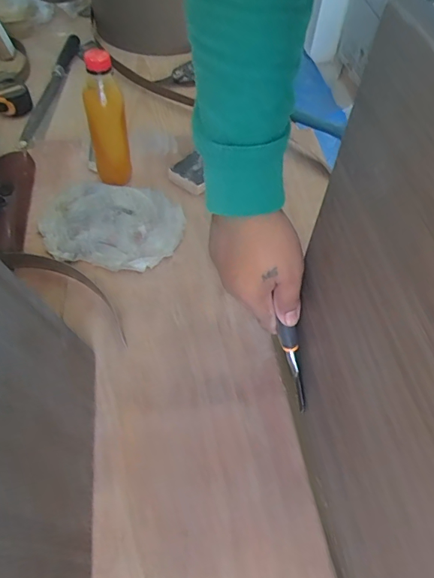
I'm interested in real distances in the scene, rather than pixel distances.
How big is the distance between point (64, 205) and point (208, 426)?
36.6 cm

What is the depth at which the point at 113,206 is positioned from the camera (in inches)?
23.63

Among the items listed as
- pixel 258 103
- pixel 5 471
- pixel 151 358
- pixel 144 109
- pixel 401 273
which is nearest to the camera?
pixel 401 273

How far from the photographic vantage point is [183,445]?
426 mm

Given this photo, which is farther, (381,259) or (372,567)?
(372,567)

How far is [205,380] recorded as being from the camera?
47.4 centimetres

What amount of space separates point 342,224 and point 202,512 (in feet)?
0.906

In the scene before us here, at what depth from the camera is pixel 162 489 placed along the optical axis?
15.91 inches

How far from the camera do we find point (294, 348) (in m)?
0.424

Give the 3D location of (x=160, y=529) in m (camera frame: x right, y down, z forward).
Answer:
(-0.050, 0.210, 0.387)

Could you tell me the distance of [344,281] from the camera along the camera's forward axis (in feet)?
1.051

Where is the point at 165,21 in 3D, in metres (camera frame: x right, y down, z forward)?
(-0.105, -0.546, 0.904)

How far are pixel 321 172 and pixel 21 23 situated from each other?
697 mm

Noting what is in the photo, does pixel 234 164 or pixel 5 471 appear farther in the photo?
pixel 234 164

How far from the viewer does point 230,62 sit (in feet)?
1.015

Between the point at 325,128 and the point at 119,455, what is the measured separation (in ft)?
2.010

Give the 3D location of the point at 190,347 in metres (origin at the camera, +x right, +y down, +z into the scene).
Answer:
(-0.030, 0.065, 0.497)

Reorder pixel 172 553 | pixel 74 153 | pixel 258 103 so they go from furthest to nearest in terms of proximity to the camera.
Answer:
1. pixel 74 153
2. pixel 172 553
3. pixel 258 103

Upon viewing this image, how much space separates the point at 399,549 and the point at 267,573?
148 mm

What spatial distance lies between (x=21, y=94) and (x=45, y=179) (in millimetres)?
201

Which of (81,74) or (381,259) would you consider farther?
(81,74)

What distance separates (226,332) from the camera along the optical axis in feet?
1.672

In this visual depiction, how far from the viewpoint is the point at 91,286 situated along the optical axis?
519 millimetres
